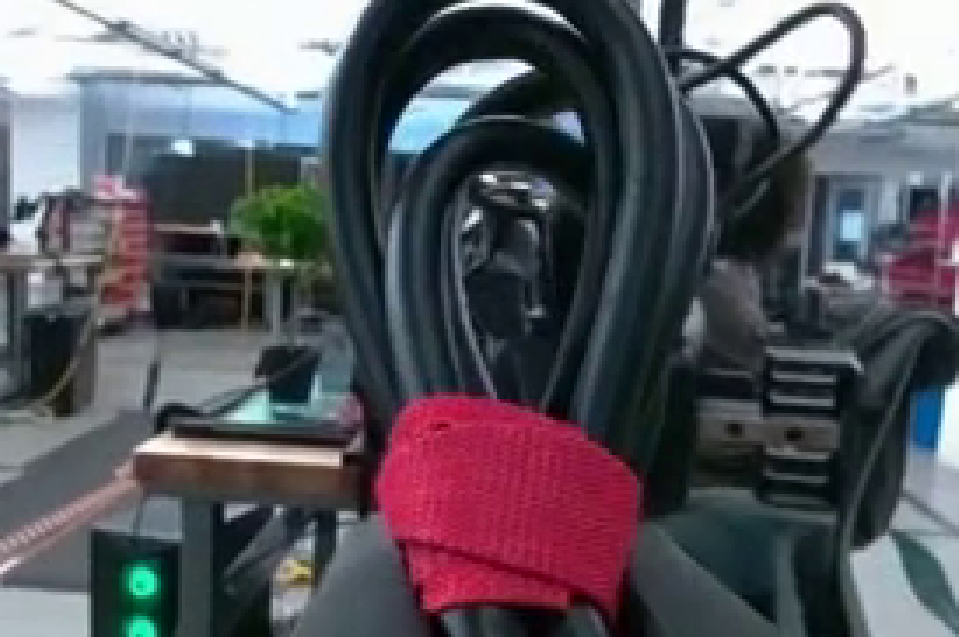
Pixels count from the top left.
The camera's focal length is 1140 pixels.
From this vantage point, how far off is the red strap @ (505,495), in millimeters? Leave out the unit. 94
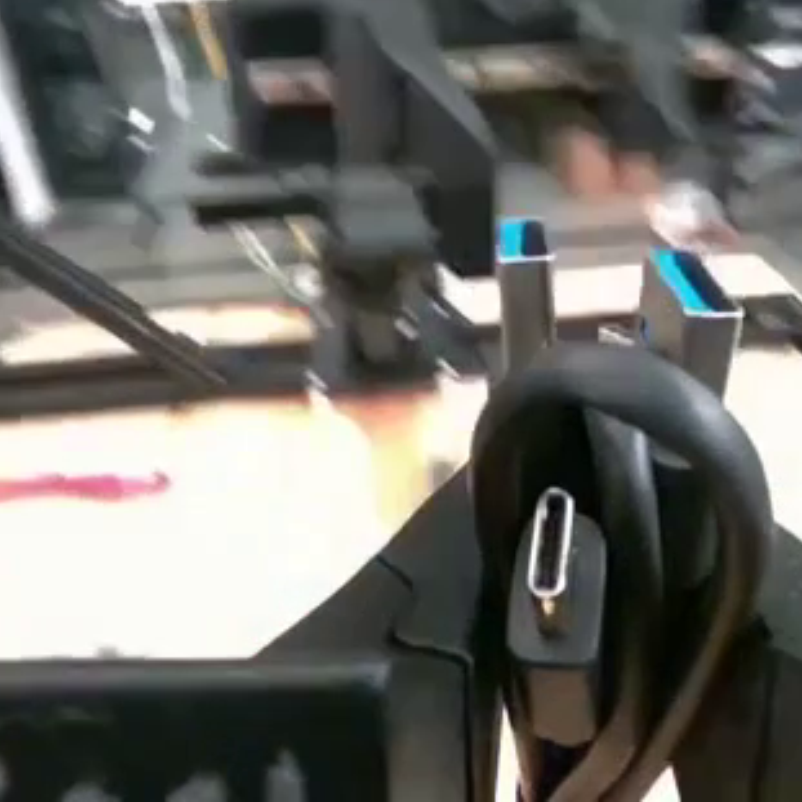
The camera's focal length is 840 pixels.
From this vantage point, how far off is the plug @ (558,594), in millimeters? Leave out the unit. 73
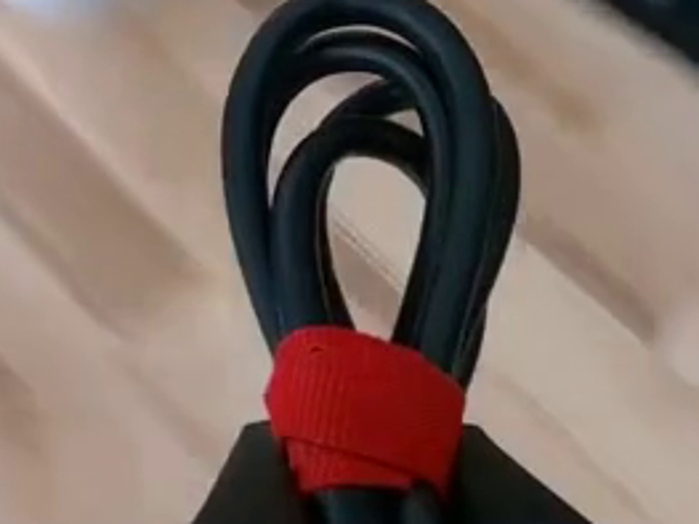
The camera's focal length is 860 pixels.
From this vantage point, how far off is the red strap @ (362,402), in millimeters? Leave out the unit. 87
